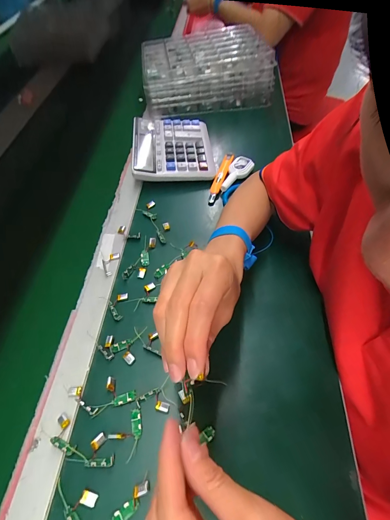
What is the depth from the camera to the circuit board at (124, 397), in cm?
32.5
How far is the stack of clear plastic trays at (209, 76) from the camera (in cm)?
71.3
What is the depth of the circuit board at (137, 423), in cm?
31.0
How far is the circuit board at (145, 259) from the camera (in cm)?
44.3
